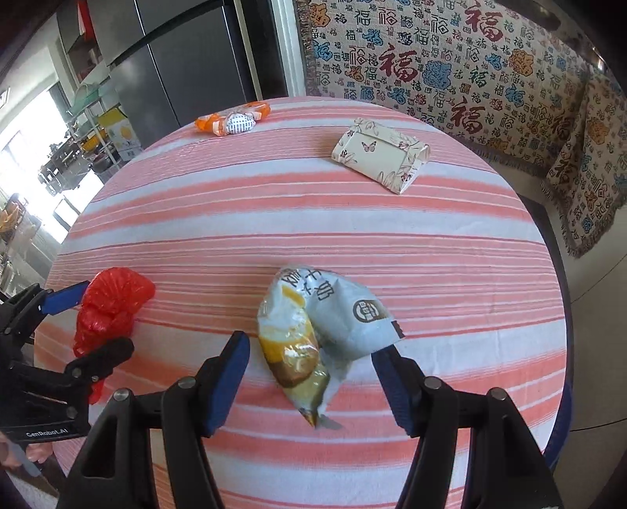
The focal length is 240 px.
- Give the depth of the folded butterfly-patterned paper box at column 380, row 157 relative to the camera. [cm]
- 18.5 centimetres
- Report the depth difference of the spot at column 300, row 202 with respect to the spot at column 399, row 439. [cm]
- 9.3 centimetres
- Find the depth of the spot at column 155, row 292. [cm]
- 15.9 centimetres
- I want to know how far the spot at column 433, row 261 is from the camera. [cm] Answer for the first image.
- 15.2 centimetres
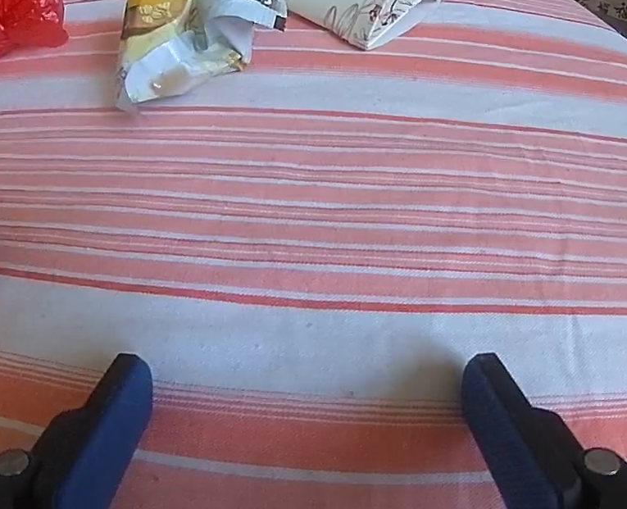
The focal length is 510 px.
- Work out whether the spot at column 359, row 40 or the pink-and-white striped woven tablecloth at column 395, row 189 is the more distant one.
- The spot at column 359, row 40
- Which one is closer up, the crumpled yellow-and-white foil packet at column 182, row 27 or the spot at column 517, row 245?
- The spot at column 517, row 245
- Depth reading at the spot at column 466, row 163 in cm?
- 15.6 centimetres
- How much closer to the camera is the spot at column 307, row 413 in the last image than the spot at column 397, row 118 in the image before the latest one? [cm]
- 15.8 centimetres
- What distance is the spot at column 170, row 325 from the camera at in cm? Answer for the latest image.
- 12.3 centimetres
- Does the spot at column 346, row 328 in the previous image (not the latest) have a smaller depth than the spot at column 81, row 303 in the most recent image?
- Yes
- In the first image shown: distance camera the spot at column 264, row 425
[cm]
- 10.7 centimetres
